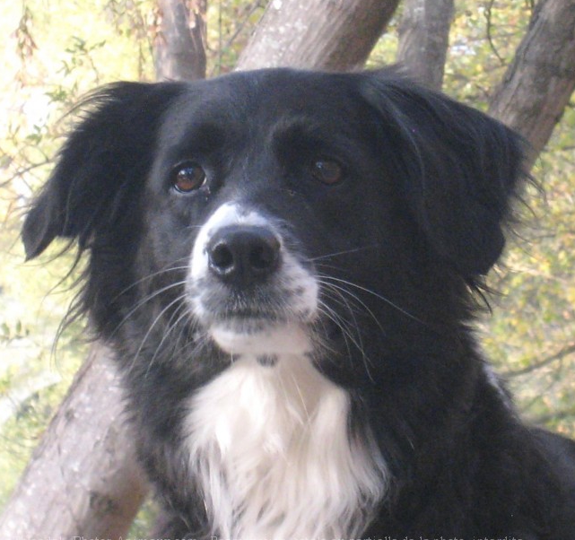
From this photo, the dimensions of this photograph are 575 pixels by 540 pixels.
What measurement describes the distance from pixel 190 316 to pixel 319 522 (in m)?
0.68

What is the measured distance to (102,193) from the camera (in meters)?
2.74

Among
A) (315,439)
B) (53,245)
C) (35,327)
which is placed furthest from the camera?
(35,327)

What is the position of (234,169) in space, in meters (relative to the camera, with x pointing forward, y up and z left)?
(2.38, 0.28, 0.15)

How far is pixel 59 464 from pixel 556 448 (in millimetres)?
2013

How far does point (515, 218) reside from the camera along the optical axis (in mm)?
2538

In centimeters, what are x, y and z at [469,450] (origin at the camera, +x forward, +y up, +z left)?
(235, -50, -51)

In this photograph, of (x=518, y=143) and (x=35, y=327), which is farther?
(x=35, y=327)

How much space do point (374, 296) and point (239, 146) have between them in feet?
1.90

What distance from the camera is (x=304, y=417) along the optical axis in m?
2.39

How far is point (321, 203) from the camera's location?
7.70ft

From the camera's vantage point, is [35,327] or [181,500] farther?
[35,327]

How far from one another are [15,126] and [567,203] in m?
4.92

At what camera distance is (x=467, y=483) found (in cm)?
230

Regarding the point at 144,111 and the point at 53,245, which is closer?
the point at 144,111

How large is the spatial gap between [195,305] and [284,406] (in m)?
0.41

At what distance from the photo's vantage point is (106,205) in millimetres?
2764

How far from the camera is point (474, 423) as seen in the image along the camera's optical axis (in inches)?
94.4

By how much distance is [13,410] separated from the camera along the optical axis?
6031mm

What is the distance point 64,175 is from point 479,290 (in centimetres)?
135

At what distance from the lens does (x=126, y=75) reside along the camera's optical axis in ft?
20.3

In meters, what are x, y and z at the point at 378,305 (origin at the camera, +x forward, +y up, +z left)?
(2.40, -0.10, -0.26)

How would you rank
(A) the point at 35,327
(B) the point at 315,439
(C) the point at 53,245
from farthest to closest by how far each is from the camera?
(A) the point at 35,327 > (C) the point at 53,245 > (B) the point at 315,439
